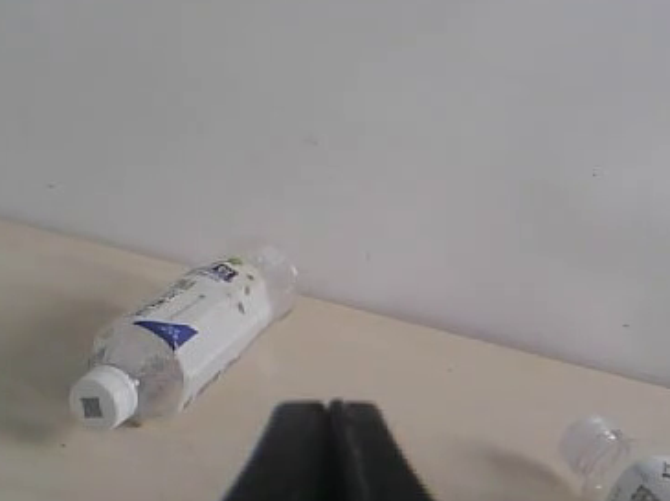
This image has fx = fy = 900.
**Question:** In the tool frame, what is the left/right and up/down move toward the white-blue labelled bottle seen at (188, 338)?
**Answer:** 8 centimeters left, 15 centimeters down

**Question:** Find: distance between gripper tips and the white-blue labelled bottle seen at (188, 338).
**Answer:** 37 centimeters

